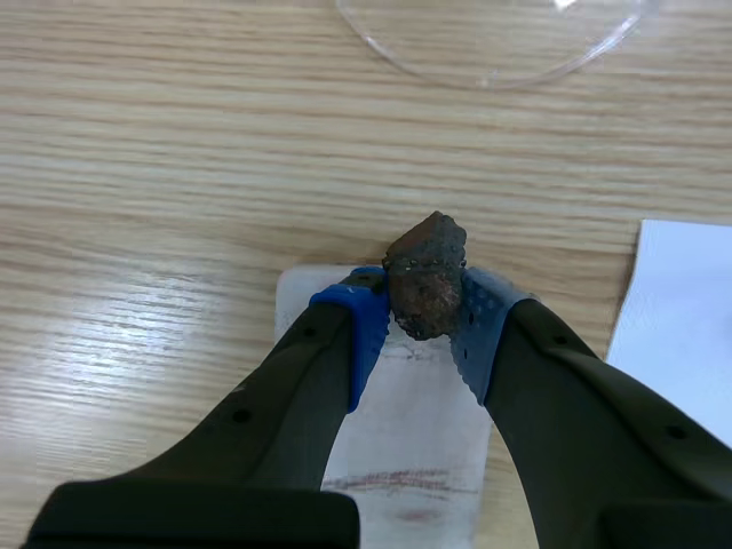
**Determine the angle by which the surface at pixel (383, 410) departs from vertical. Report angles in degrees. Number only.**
90

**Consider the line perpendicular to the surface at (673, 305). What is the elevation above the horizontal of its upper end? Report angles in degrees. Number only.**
90

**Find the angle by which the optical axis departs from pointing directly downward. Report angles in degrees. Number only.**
18

